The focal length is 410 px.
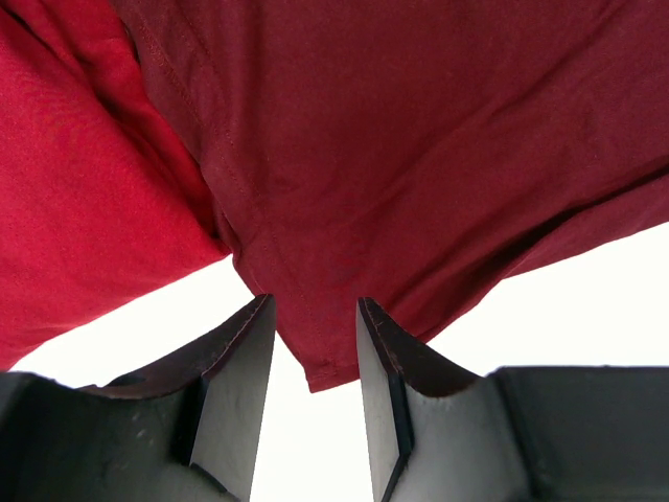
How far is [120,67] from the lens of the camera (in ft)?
0.600

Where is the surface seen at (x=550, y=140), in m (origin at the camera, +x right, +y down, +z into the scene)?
(0.106, -0.057, 0.196)

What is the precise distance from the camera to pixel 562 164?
0.657 ft

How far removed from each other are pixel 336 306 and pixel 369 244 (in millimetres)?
46

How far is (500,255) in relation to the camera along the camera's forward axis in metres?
0.223

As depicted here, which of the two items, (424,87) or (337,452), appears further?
(337,452)

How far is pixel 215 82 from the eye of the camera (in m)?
0.190

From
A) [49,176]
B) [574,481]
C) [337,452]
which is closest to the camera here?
[574,481]

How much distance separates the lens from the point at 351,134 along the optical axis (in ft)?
0.662

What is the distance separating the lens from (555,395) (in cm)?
3.2

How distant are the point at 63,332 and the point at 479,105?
26.3 cm

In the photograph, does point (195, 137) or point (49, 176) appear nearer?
point (49, 176)

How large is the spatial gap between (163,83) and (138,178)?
0.046m

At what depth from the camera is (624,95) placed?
185 millimetres

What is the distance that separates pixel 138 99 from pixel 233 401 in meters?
0.160

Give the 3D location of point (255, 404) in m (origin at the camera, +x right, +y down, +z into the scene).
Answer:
(-0.021, 0.042, 0.116)

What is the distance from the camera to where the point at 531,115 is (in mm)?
192

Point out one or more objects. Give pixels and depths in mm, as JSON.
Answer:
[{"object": "maroon t-shirt", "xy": [418, 157], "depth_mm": 205}, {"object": "brighter red t-shirt", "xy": [73, 209], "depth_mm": 184}]
